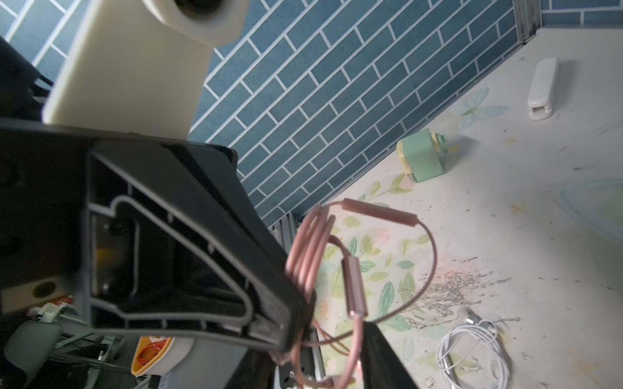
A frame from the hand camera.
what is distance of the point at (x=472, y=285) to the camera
About 32.6 centimeters from the camera.
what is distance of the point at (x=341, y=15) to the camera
About 48.6 centimeters from the camera.
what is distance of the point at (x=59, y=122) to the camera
About 8.1 centimeters from the camera.
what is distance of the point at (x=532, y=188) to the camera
About 34.9 centimeters from the camera.
